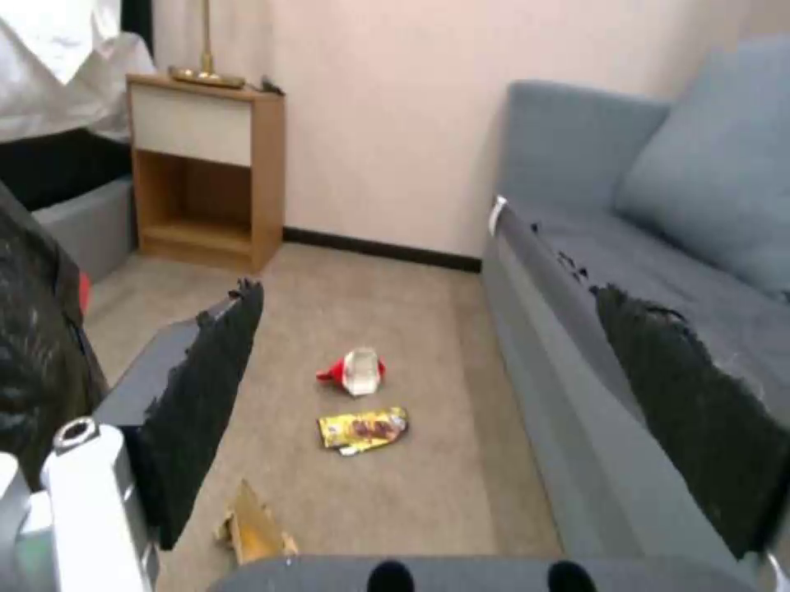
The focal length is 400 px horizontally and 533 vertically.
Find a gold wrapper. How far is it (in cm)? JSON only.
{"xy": [352, 432], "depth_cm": 81.2}
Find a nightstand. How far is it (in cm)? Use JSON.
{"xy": [206, 145], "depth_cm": 124.9}
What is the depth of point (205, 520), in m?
0.626
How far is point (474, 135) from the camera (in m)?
1.535
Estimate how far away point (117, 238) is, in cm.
124.5
